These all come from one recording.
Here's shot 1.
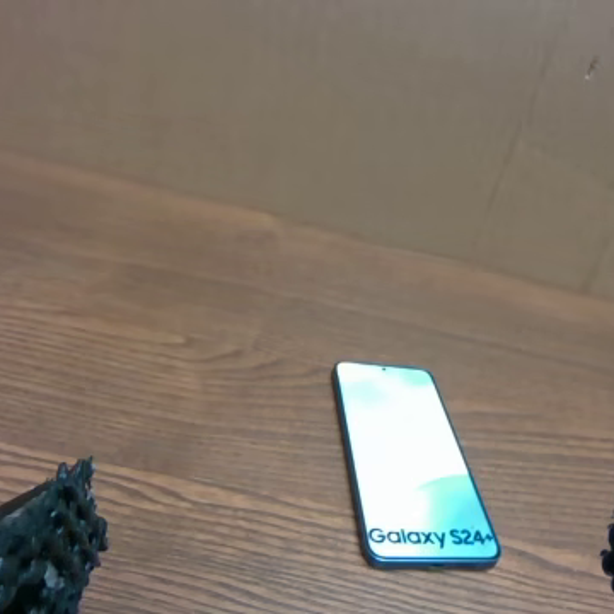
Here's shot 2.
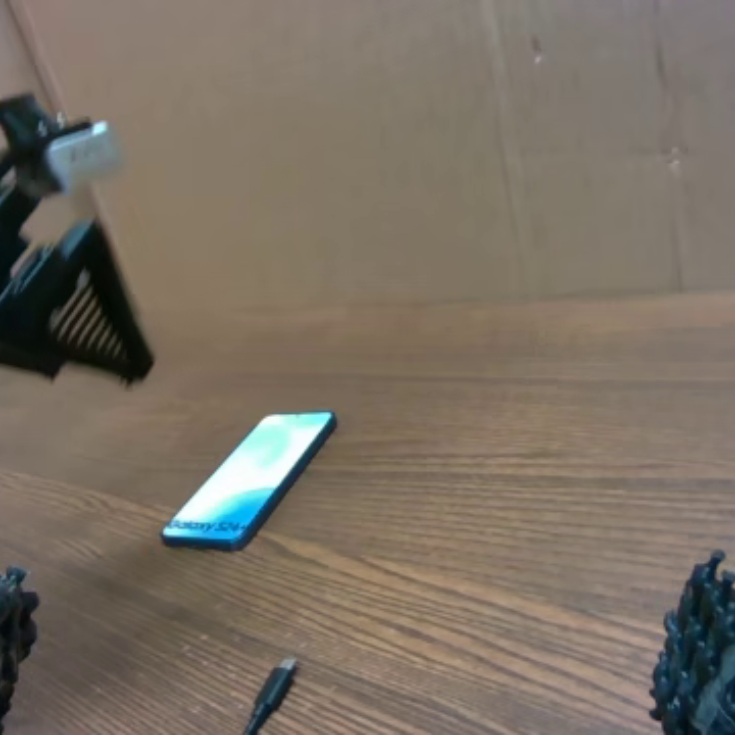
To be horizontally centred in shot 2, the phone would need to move right.
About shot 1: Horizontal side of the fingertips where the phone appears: right
